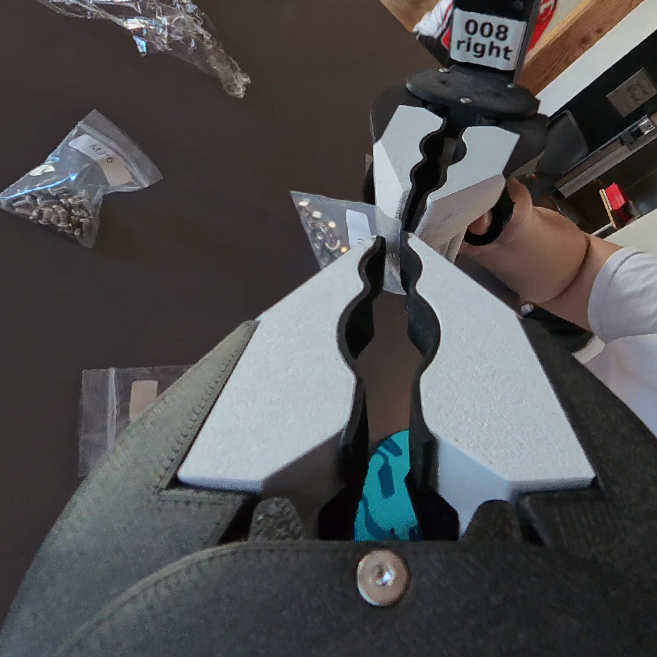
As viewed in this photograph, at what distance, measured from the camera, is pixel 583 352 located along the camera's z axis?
1878 millimetres

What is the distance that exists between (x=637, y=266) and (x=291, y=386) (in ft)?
1.334

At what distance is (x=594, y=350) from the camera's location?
1.895 meters

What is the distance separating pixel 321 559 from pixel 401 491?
0.206 metres

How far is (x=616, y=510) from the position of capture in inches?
2.28

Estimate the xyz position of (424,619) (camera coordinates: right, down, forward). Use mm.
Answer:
(11, 31, 50)

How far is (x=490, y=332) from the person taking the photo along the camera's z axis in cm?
8.8

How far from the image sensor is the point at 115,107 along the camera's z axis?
25.4 cm

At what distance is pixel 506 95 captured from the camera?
20.8 cm

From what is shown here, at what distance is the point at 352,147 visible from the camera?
0.383 m

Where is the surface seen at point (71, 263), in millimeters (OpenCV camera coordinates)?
(-109, -31, 208)

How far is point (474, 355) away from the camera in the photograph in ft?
0.275

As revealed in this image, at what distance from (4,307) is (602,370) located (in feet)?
1.340

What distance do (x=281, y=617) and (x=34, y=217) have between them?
0.210m

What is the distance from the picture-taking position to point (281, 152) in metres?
0.321

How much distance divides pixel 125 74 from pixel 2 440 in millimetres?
215

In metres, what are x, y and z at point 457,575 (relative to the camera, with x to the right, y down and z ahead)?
(0.016, 0.028, 0.052)
